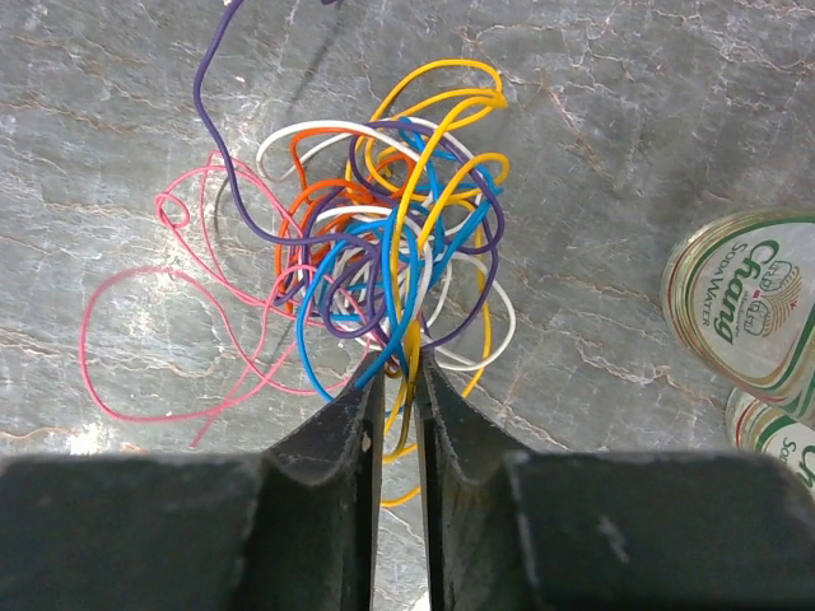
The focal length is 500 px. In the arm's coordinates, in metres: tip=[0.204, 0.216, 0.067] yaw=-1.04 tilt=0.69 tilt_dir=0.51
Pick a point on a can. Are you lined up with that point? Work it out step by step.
Can: pixel (736, 280)
Where the gripper would land if lowered straight down: (397, 367)
Gap right in the image ≈ 0.105 m
Gap up in the image ≈ 0.024 m
Image right, in the arm's axes = (cos(yaw), sin(yaw)) = (cos(-1.04), sin(-1.04)) = (0.506, -0.862)
Image up, in the arm's axes = (-sin(yaw), cos(yaw)) = (0.862, 0.506)
Move = gap right · image right + gap up · image up = 0.105 · (0.506, -0.862) + 0.024 · (0.862, 0.506) = (0.074, -0.078) m
Goal = tip + move = (0.204, 0.216) + (0.074, -0.078) = (0.278, 0.138) m
Distance to move = √(0.074² + (-0.078)²) = 0.108 m
Lined up (within 0.02 m)? 0.108 ≥ 0.02, so no
